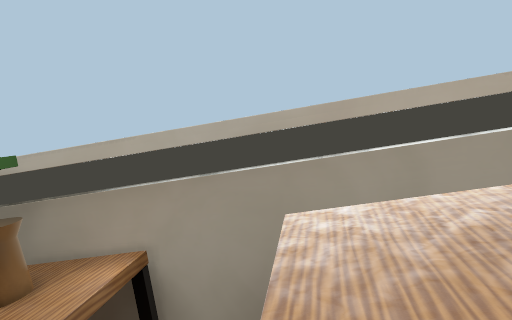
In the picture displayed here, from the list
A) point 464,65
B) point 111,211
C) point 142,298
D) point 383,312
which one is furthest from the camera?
point 111,211

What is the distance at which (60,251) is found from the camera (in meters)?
1.254

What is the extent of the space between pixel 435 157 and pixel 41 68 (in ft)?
3.732

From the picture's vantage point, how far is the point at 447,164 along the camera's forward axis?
1.069 meters

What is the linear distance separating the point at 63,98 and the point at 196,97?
1.291 ft

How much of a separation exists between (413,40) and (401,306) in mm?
782

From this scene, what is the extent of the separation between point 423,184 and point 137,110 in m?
0.823

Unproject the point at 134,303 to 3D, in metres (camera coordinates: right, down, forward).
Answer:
(-0.385, 0.455, 1.240)

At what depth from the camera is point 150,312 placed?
1137 millimetres

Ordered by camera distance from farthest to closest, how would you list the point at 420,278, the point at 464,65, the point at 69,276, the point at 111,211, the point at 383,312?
the point at 111,211 → the point at 69,276 → the point at 464,65 → the point at 420,278 → the point at 383,312

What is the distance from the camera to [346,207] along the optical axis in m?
0.831

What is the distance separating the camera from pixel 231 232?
1.172m

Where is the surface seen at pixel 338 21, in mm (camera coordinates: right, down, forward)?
(211, -355, 1003)

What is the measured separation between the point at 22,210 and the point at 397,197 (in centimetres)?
115.8

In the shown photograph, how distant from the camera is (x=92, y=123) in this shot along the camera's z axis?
112.2 centimetres

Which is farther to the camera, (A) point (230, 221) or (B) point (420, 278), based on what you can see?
(A) point (230, 221)

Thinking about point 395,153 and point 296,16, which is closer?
point 296,16

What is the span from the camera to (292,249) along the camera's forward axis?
24.52 inches

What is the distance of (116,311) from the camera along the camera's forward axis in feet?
4.107

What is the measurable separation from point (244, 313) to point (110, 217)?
0.509 meters

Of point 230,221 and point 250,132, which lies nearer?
point 250,132

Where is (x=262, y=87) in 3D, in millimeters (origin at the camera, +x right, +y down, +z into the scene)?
(17, -194, 1047)

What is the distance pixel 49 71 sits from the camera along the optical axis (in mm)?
1122
